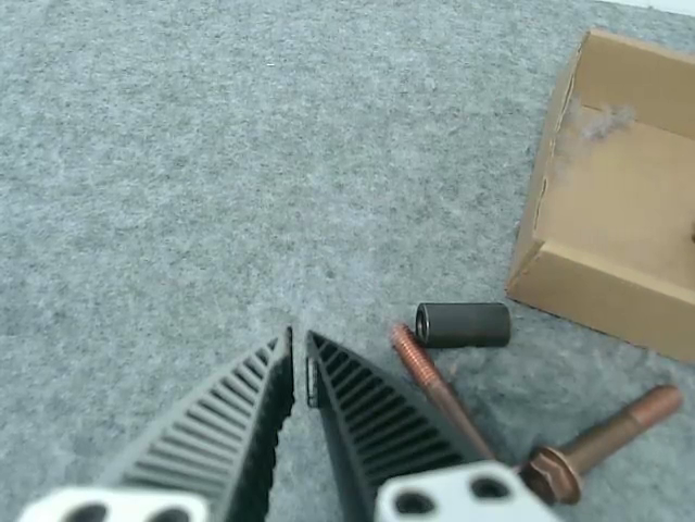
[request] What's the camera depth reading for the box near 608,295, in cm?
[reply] 18.7
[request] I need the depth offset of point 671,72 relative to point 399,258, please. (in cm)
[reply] 3.3
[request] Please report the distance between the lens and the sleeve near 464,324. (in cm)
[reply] 18.7
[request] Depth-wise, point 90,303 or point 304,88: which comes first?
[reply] point 90,303
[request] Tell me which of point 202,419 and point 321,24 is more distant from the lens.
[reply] point 321,24
